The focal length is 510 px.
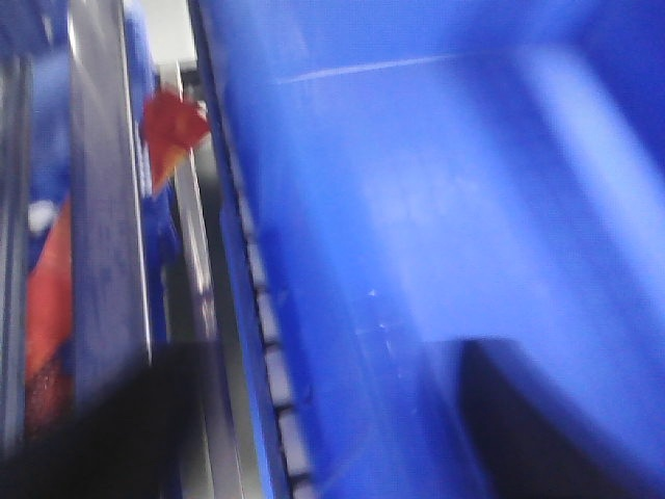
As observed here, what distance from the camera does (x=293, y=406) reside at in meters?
0.26

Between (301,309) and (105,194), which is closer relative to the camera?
(301,309)

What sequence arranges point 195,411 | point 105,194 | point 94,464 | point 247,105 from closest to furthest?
1. point 94,464
2. point 195,411
3. point 247,105
4. point 105,194

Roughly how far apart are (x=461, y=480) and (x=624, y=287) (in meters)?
0.24

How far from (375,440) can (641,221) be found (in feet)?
0.97

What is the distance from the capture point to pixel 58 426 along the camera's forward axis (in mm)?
82

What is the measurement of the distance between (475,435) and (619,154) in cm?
35.9

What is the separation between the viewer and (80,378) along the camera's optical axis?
0.923ft

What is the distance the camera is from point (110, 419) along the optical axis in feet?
0.29

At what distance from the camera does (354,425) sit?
0.580 ft

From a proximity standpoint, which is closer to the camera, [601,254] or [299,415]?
[299,415]

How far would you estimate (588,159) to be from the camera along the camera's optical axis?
38.7cm

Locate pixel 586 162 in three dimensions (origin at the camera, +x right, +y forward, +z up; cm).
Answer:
(19.8, 38.5, 4.7)

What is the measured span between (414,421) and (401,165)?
0.782ft

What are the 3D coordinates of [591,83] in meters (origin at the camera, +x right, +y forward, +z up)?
(0.222, 0.423, 0.116)

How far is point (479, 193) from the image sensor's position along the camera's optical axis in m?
0.36

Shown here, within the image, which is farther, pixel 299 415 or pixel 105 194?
pixel 105 194

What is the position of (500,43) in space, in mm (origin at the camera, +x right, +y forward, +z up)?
(148, 425, 150)

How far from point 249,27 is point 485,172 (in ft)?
0.71

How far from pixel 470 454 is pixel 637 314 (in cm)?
27.4

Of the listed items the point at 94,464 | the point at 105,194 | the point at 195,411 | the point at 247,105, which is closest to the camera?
the point at 94,464

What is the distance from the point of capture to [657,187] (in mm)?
376

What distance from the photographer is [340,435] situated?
0.616ft
